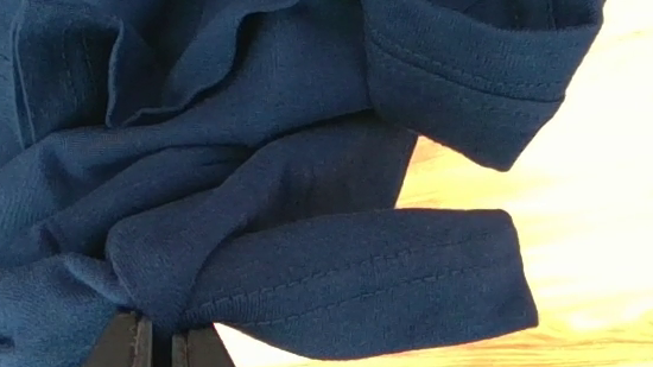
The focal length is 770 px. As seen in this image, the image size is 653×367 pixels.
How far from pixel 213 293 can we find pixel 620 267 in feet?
0.56

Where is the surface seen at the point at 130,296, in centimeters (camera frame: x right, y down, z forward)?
(-3.4, 2.0, 13.0)

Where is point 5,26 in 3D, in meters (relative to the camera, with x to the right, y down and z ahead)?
(-0.111, -0.055, 0.254)

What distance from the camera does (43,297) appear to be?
141mm

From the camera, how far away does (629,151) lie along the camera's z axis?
250mm

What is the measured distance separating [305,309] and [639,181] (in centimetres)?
14.8

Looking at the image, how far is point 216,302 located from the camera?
0.438 feet

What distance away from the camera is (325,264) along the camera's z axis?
0.15 m

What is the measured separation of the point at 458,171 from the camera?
0.26m

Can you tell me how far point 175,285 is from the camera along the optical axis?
0.13 metres

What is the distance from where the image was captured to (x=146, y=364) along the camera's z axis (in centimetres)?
10.7

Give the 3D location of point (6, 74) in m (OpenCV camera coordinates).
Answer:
(-0.113, -0.039, 0.259)

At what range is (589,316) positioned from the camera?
271mm

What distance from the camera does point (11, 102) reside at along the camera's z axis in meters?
0.26

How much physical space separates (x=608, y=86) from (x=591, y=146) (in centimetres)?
1.9
